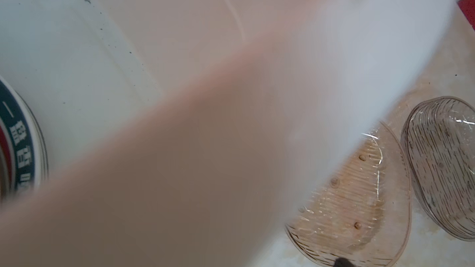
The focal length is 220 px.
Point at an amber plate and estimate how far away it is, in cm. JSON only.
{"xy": [352, 222], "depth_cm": 22.0}
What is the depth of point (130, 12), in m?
0.209
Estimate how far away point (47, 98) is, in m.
0.173
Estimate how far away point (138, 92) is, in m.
0.194
